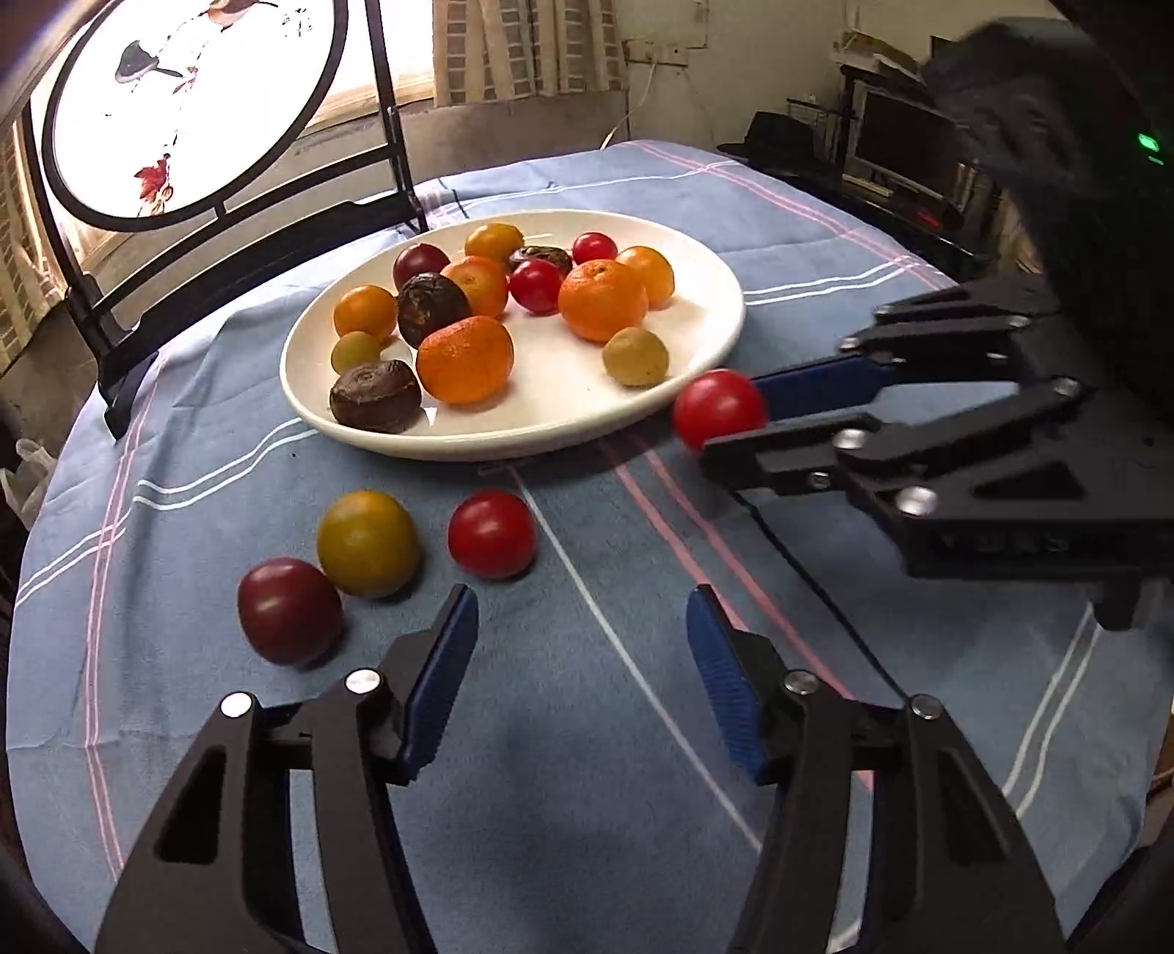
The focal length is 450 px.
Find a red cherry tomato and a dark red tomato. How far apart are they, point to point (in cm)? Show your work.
Red cherry tomato: at (536, 282), depth ≈ 23.4 cm
Dark red tomato: at (491, 528), depth ≈ 14.2 cm
Difference across the image ≈ 12.6 cm
Depth difference = 23.4 - 14.2 = 9.2 cm
Straight-line distance = sqrt(difference across the image^2 + depth difference^2) = sqrt(12.6^2 + 9.2^2) = 15.6 cm
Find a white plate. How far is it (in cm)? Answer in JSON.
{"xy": [560, 398], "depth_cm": 20.2}
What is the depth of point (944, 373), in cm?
11.0
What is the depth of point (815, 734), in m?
0.054
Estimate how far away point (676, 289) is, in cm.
25.5
